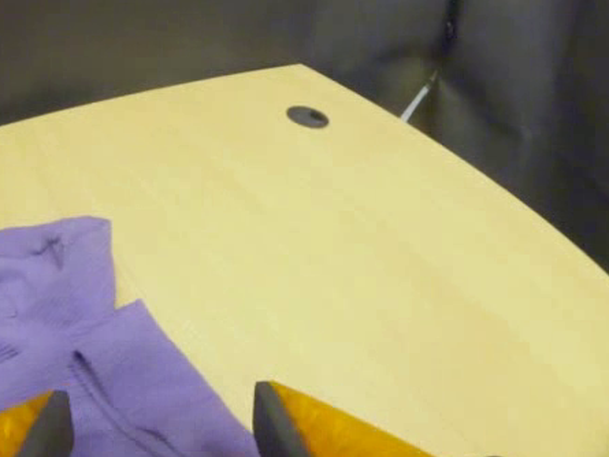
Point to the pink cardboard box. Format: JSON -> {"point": null}
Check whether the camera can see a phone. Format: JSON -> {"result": false}
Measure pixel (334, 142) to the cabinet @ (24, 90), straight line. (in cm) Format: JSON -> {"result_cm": null}
